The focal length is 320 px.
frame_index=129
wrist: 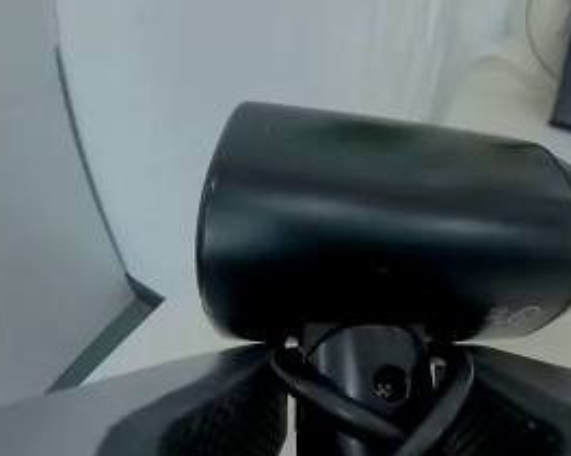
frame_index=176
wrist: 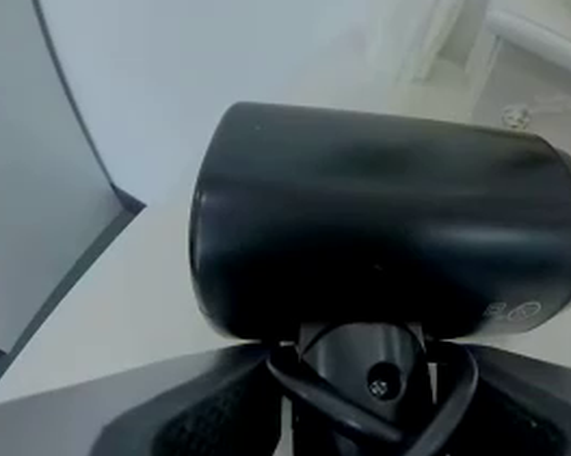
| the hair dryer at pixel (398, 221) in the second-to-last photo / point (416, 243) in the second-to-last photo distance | 0.8 cm |
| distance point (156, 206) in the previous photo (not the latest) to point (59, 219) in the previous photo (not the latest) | 33.0 cm |
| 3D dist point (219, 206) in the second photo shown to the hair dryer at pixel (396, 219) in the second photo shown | 4.7 cm |
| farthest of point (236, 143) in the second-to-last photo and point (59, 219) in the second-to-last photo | point (59, 219) in the second-to-last photo |
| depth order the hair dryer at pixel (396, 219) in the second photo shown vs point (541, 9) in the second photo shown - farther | point (541, 9) in the second photo shown |
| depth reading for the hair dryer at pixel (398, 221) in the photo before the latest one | 8.2 cm |
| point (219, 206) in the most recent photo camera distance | 8.7 cm |
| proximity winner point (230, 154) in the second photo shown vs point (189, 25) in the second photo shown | point (230, 154) in the second photo shown |
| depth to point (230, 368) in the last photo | 9.0 cm |
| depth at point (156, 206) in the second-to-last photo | 73.3 cm |
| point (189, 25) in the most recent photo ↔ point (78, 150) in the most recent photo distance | 65.7 cm |
